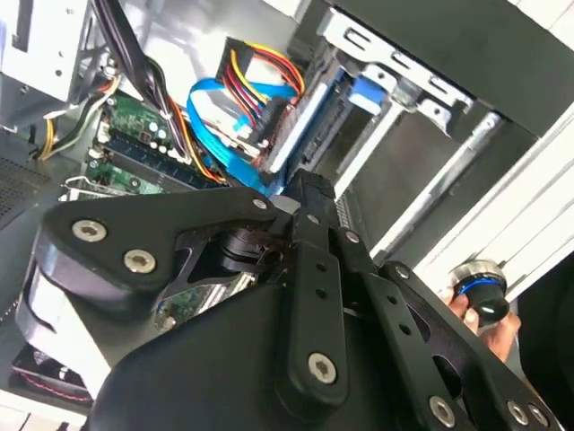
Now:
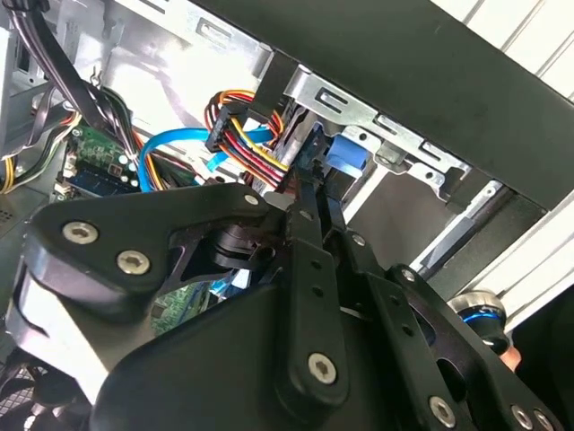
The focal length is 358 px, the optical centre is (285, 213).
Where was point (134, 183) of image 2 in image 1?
[163, 149]
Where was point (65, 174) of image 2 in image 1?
[101, 139]
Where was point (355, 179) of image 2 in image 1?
[373, 115]
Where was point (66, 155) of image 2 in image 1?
[101, 123]
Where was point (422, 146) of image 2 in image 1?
[431, 80]
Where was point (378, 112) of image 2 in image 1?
[395, 49]
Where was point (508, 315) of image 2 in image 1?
[509, 285]
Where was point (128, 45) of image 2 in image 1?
[162, 18]
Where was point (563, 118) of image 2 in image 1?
[550, 52]
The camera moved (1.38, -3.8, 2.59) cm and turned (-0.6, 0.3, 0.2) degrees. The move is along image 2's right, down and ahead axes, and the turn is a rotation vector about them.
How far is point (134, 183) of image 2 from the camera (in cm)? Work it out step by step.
In image 1: (163, 149)
Lens distortion: small
Corrected for the turn = (163, 149) rotated by (0.6, -0.3, -0.2) degrees = (160, 145)
Disparity in y = 145 − 183 = -38 px
Pixels from centre = 145 − 213 = -68 px
Depth = (focal length × move down − pixels from centre × move ahead) / disparity = (358 × (-3.8) − (-68) × 2.59) / (-38) = (-1360.4 − (-176.12)) / (-38) = -1184.28 / (-38) = 31.2 cm
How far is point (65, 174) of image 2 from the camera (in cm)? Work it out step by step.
In image 1: (101, 139)
Lens distortion: small
Corrected for the turn = (101, 139) rotated by (0.6, -0.3, -0.2) degrees = (98, 136)
Disparity in y = 136 − 174 = -38 px
Pixels from centre = 136 − 213 = -77 px
Depth = (focal length × move down − pixels from centre × move ahead) / disparity = (358 × (-3.8) − (-77) × 2.59) / (-38) = (-1360.4 − (-199.43)) / (-38) = -1160.97 / (-38) = 30.6 cm
